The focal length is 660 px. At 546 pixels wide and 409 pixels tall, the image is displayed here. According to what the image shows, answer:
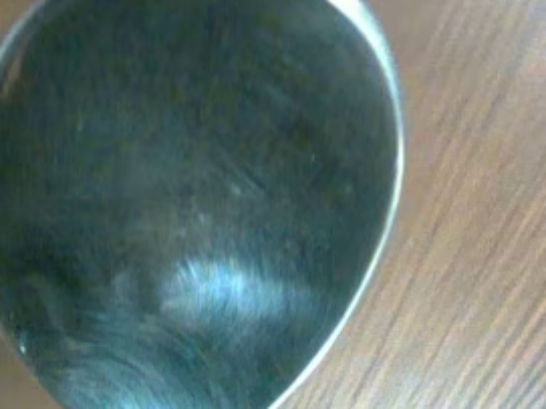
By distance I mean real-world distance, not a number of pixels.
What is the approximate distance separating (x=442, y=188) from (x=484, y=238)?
0.54 inches

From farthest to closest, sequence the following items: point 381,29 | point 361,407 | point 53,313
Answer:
point 361,407 > point 381,29 > point 53,313

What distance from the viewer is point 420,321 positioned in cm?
13.1

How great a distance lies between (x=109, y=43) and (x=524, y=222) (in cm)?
8.2

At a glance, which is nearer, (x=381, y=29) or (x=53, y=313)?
(x=53, y=313)

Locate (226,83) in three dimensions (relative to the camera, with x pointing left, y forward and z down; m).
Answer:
(0.006, 0.077, -0.014)

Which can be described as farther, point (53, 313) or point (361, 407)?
point (361, 407)

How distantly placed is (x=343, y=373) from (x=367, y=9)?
7.2cm

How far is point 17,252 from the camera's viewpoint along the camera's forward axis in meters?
0.074

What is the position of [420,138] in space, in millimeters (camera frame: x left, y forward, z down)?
(-23, 114, -11)

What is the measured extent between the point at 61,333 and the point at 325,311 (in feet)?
0.109

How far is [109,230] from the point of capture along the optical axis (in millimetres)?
76

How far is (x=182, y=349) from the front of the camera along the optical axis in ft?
0.263

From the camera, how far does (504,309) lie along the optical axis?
0.132m

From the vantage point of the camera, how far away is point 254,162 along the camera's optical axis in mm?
80

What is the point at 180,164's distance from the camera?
7.7 centimetres

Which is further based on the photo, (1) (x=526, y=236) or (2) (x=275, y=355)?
(1) (x=526, y=236)

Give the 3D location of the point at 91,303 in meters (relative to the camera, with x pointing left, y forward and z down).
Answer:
(0.022, 0.077, 0.012)

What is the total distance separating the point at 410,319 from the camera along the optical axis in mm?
131

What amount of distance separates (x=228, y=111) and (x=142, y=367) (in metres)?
0.033

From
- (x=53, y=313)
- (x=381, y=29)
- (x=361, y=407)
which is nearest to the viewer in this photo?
(x=53, y=313)

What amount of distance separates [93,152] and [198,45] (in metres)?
0.017

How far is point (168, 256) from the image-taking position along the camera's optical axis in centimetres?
7.8
